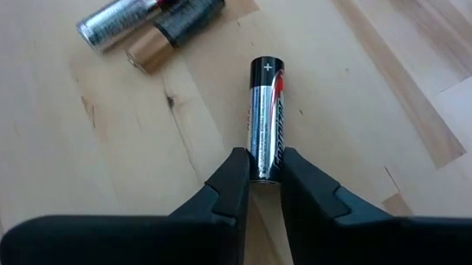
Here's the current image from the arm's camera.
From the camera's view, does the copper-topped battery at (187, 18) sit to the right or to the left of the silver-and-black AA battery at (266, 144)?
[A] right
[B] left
[B] left
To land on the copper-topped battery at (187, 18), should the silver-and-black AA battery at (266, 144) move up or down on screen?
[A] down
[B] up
[B] up
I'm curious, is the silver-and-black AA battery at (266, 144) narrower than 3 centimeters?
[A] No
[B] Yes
[B] Yes
